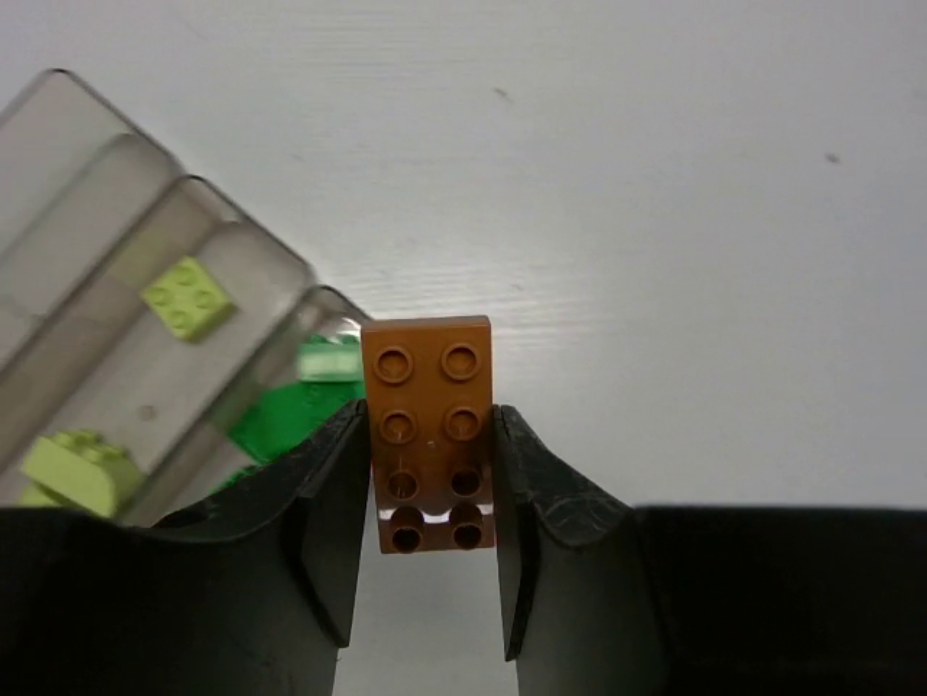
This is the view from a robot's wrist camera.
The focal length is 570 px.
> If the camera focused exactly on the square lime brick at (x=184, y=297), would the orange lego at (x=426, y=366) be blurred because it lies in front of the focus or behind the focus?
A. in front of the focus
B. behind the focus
A.
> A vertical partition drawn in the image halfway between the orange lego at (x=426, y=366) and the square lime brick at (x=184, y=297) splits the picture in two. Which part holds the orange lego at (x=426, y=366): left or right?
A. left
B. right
B.
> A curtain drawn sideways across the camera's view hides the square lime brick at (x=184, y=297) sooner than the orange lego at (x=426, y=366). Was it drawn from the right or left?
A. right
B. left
B.
